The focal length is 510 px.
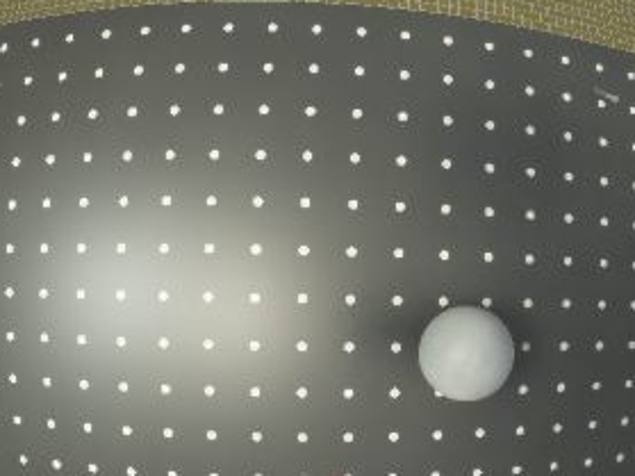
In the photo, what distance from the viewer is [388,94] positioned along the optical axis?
0.32 m

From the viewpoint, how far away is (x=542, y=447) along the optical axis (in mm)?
309

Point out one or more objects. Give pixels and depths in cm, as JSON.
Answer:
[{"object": "ball", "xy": [465, 354], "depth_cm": 25.8}]

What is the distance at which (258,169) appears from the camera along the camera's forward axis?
31.9cm

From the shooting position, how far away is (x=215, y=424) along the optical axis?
12.16 inches

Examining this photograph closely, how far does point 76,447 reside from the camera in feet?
1.01

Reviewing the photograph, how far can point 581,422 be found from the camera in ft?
1.02

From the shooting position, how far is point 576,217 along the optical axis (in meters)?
0.32
